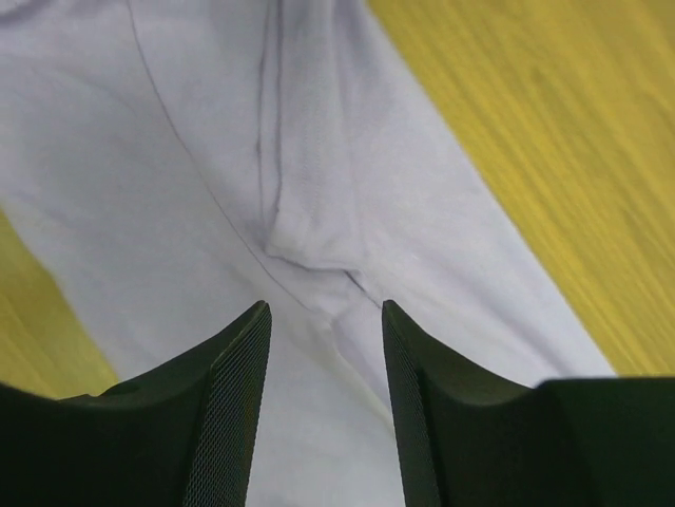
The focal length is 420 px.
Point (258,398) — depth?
Estimated at 12.5 cm.
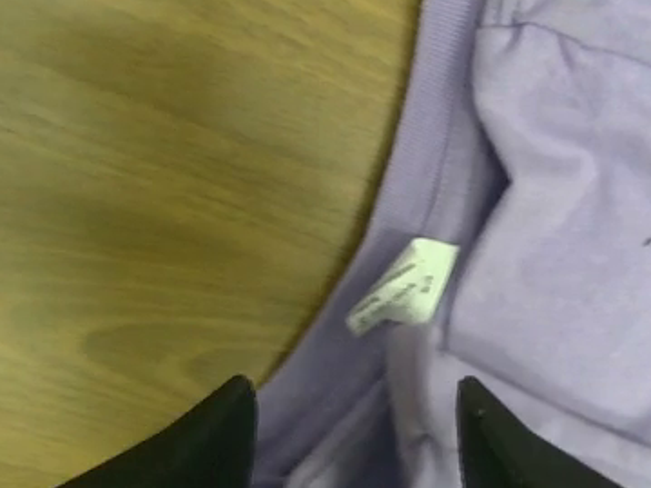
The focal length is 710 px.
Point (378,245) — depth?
Estimated at 19.0 cm.
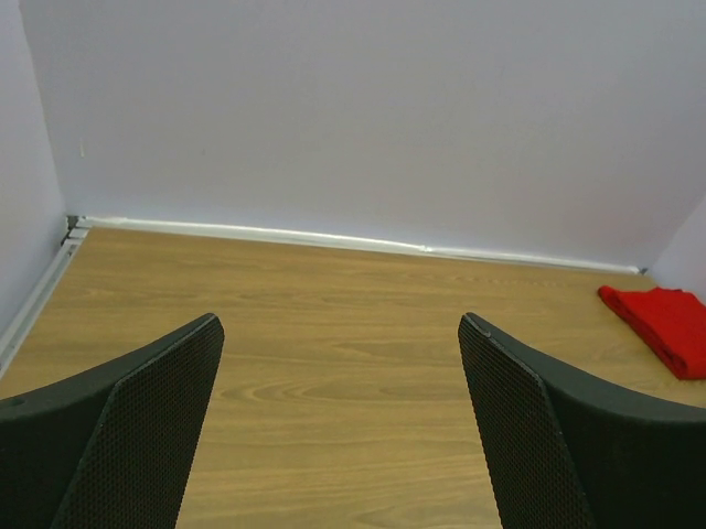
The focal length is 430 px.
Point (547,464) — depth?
Estimated at 8.3 cm.
